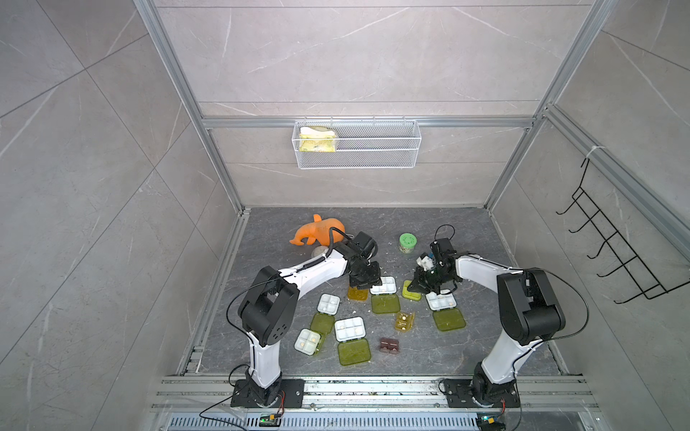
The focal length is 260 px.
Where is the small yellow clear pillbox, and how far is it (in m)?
(404, 320), 0.887 m
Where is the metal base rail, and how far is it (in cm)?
(411, 404), 74.5 cm
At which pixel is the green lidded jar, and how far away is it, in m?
(407, 242), 1.043 m
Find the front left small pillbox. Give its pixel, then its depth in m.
(307, 340), 0.833 m
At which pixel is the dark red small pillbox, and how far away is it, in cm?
(388, 344), 83.7 cm
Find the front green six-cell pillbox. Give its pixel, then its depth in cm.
(354, 348), 83.5 cm
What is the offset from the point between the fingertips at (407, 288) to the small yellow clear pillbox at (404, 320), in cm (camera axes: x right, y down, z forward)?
-2.1, 9.4, -5.2
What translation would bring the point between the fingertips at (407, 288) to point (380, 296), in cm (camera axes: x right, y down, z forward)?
-9.8, 2.8, 0.2
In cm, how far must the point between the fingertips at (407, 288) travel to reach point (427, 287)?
10.4
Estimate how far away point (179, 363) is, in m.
0.855
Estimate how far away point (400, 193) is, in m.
1.218
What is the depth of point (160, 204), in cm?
76.4
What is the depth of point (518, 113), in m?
0.928
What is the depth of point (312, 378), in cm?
78.3
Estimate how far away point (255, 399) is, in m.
0.688
